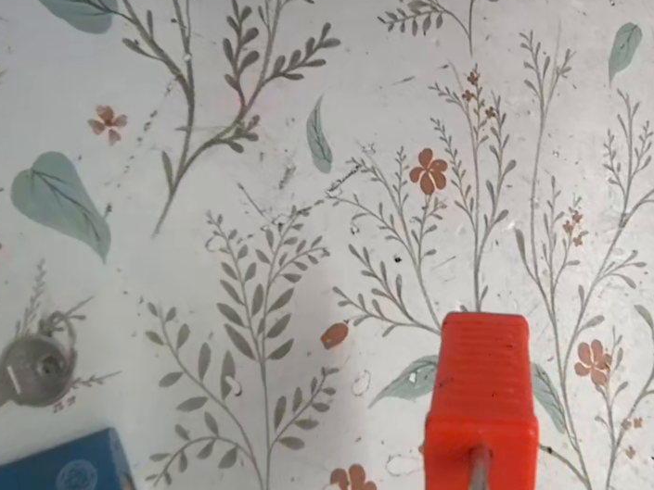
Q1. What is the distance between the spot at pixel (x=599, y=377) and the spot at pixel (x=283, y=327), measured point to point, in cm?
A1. 11.4 centimetres

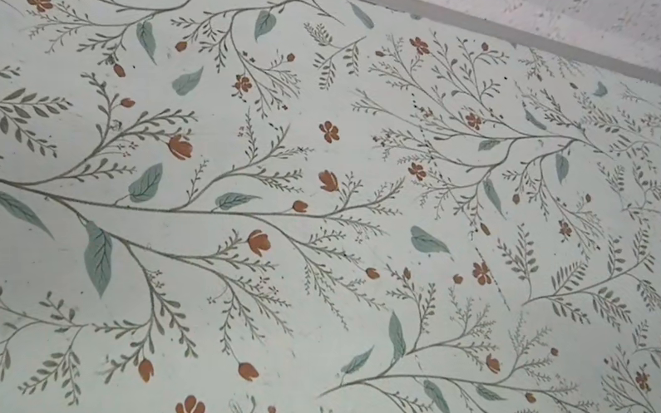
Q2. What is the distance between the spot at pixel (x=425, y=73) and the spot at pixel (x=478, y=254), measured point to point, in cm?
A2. 15.3 centimetres

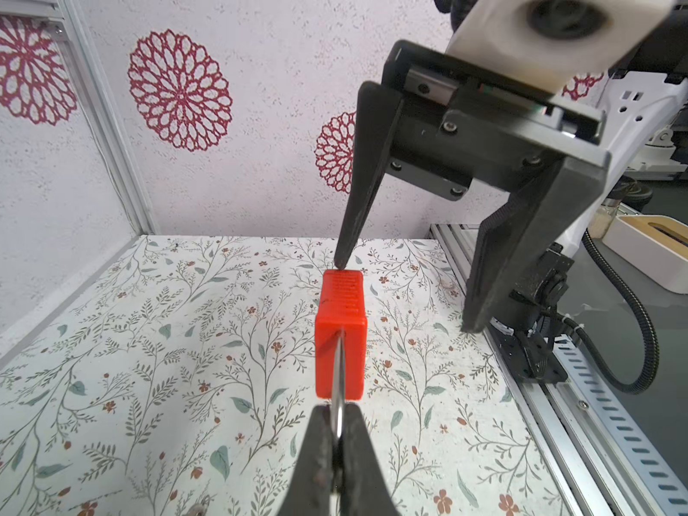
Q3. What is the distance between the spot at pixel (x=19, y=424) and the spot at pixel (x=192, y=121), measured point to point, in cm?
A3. 54.5 centimetres

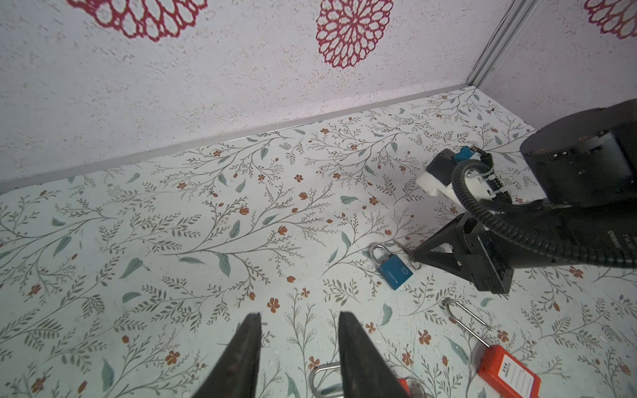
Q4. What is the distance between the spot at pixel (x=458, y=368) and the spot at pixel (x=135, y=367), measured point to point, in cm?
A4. 37.8 centimetres

